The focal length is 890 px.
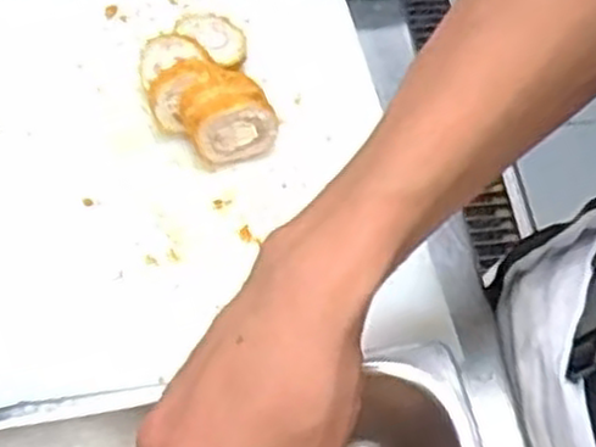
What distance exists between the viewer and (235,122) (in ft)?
1.716

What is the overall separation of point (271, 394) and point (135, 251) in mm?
203

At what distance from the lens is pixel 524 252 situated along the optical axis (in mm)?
504

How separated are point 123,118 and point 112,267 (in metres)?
0.113

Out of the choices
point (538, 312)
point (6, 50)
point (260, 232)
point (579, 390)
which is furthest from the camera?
point (6, 50)

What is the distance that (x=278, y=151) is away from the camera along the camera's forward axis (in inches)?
21.75

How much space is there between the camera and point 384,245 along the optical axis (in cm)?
33.1

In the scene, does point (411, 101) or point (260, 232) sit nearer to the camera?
point (411, 101)

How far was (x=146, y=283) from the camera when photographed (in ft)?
1.632

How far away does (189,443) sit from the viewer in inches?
13.31

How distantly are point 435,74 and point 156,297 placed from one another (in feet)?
0.724

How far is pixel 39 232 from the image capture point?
1.713ft

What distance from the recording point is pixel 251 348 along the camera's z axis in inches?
13.12

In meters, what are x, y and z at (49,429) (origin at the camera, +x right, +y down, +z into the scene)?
(-0.116, 0.096, 0.414)

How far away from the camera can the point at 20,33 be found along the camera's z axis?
606 mm

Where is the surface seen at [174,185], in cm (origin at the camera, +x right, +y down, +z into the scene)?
(-7.4, -2.3, 53.7)

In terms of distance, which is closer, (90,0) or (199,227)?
(199,227)

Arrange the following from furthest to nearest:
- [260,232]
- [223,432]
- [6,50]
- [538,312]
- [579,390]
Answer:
[6,50]
[260,232]
[538,312]
[579,390]
[223,432]

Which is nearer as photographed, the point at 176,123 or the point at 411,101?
the point at 411,101

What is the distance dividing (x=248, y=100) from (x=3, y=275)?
175mm

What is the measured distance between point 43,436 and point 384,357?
0.165m

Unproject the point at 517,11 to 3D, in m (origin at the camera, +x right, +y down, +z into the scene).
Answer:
(0.084, -0.081, 0.343)

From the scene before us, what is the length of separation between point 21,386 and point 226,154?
17.9 cm
